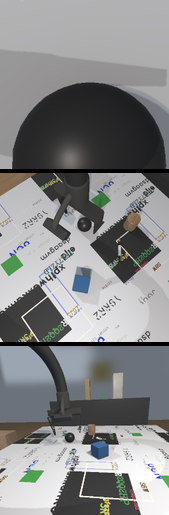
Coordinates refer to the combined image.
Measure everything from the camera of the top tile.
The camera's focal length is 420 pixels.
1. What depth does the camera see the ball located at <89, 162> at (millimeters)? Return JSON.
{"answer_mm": 111}
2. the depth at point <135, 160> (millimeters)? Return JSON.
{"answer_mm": 114}
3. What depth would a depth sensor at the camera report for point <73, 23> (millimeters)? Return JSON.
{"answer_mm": 136}
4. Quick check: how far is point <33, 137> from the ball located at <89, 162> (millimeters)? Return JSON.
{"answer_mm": 18}
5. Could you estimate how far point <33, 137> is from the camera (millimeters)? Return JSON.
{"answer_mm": 119}
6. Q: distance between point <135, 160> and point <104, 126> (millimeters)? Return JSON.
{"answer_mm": 12}
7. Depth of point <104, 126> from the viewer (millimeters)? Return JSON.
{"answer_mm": 114}
